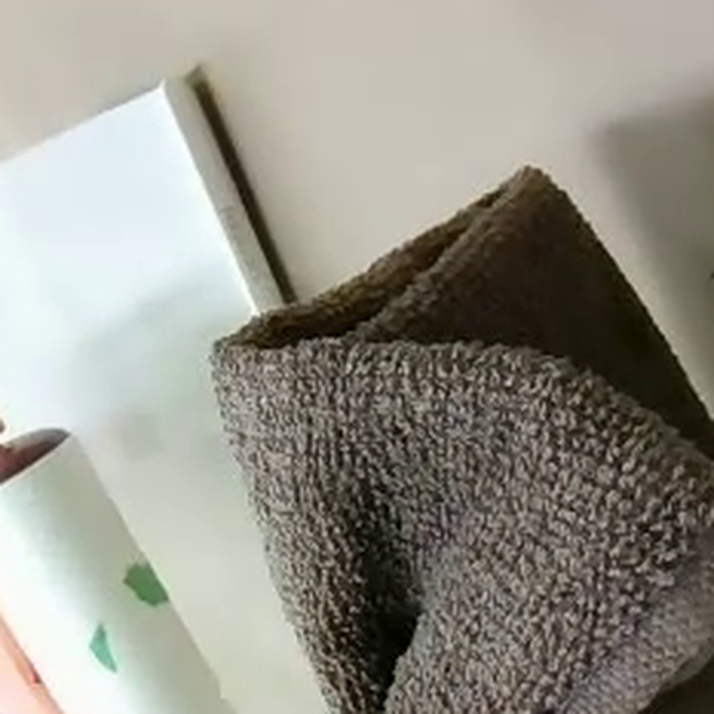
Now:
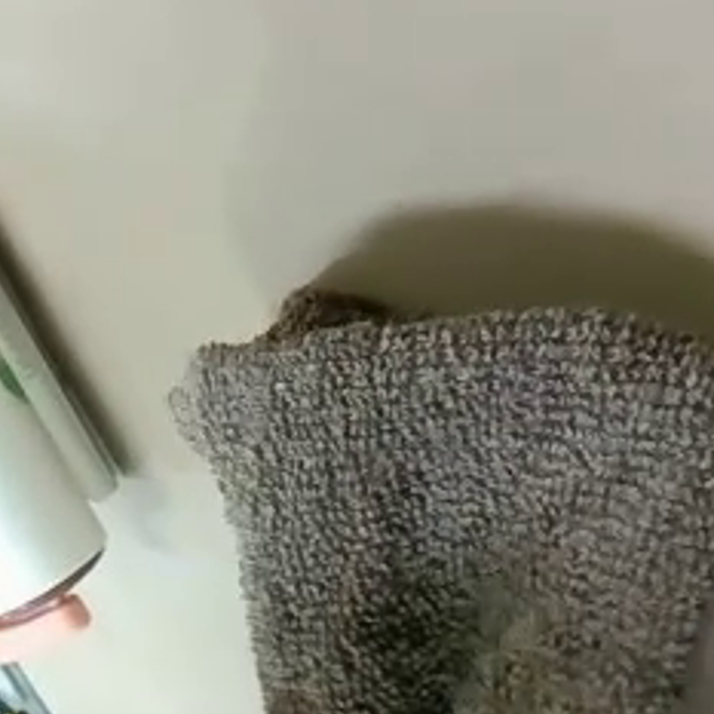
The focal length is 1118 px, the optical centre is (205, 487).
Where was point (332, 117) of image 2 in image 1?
[660, 30]
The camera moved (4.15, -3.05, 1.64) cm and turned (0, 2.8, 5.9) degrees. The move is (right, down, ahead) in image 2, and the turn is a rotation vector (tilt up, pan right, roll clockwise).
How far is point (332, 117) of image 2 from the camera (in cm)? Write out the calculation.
In image 1: (660, 30)
Lens distortion: too large to triangulate
Depth ≈ 15.2 cm
